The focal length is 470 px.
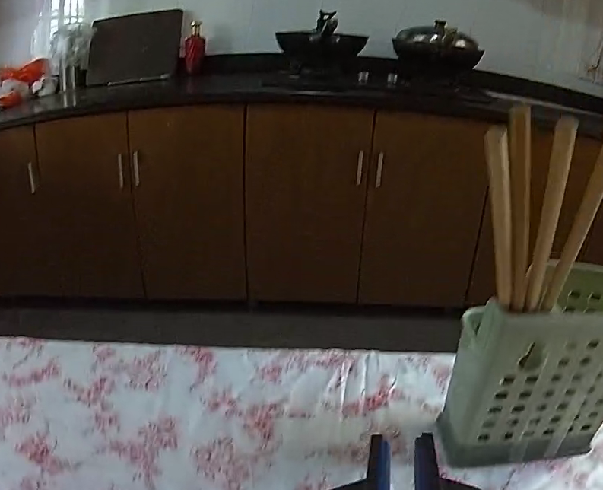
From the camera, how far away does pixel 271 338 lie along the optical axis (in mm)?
1501

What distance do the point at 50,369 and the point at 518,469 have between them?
42.9 cm

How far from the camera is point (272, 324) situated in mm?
1569

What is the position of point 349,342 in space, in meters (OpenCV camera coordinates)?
(0.152, 0.311, 1.475)

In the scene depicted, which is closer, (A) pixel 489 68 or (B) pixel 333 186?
(B) pixel 333 186

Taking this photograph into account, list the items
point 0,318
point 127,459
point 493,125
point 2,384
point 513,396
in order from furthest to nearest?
1. point 0,318
2. point 493,125
3. point 2,384
4. point 127,459
5. point 513,396

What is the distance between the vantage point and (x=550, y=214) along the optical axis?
178 mm

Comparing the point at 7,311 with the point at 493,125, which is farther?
the point at 7,311

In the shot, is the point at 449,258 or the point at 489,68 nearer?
the point at 449,258

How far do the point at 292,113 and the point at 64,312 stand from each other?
1130mm

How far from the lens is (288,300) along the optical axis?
1.60 metres

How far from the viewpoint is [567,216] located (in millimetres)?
1377

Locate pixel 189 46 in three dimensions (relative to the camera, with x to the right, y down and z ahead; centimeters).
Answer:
(-47.1, -79.6, 172.2)

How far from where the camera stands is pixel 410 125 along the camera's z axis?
1.32 metres

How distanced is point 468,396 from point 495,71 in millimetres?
1806

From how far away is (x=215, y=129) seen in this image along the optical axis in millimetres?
1364

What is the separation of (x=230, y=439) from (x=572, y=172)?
1.40 metres

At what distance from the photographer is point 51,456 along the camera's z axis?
30.4cm

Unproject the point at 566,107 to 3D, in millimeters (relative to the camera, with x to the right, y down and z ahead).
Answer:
(1090, -645, 1725)

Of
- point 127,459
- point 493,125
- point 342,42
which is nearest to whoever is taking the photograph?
point 127,459

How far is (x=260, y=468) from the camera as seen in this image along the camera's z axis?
0.994ft

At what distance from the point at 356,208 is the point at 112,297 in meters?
0.93

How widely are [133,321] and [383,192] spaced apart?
0.97m
